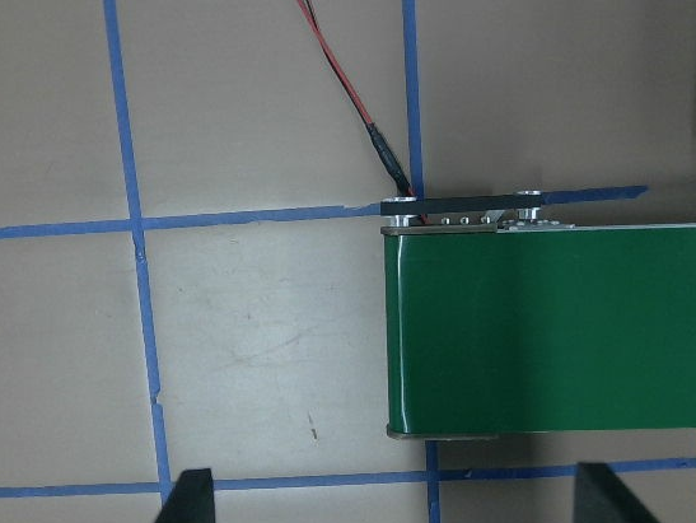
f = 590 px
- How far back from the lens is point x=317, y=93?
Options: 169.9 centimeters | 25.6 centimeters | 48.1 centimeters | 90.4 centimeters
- 48.1 centimeters
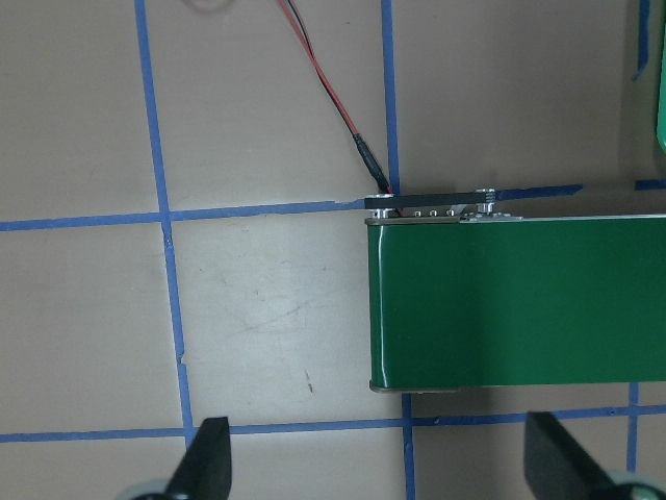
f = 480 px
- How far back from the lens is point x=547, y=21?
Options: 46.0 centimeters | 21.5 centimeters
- 46.0 centimeters
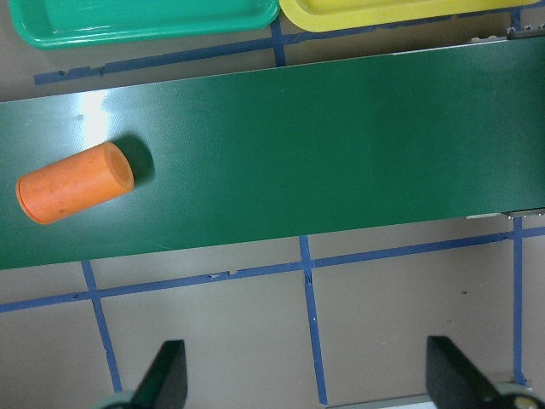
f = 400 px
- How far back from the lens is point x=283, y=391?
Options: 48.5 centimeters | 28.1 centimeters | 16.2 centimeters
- 48.5 centimeters
